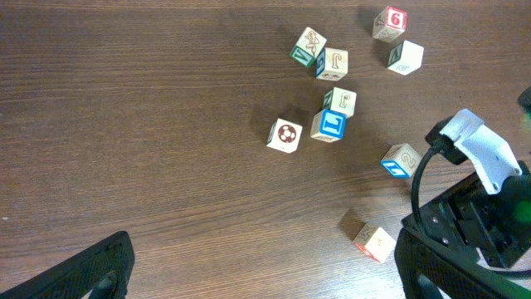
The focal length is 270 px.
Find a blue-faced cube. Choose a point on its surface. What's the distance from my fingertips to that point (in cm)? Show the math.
Where the fingertips would meet: at (263, 245), depth ≈ 9.5 cm
Blue-faced cube: at (328, 123), depth ≈ 31.8 cm
Forward = object depth - fingertip depth = 31.8 - 9.5 = 22.3 cm
Right of the fingertips ≈ 7.5 cm
Down from the fingertips ≈ -6.5 cm
Straight-line distance = √(forward² + right² + down²) = √(22.3² + 7.5² + (-6.5)²) = 24.4 cm
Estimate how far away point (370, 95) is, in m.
0.369
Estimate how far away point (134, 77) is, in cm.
31.2
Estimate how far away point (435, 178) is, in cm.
37.2
